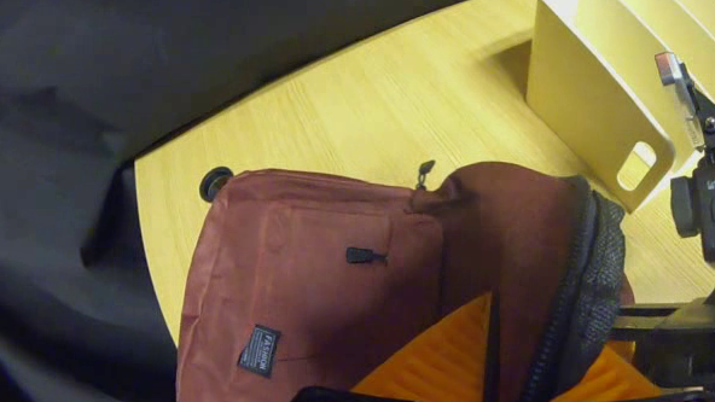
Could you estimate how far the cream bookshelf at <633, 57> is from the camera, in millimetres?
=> 301 millimetres
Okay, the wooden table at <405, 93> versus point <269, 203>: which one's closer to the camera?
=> point <269, 203>
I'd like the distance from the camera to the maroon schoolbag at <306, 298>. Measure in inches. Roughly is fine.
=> 13 inches
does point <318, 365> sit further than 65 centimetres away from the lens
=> no
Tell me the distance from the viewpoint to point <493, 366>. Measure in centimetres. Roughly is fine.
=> 10 centimetres
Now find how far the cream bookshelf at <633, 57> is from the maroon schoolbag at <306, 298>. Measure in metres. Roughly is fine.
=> 0.42 metres
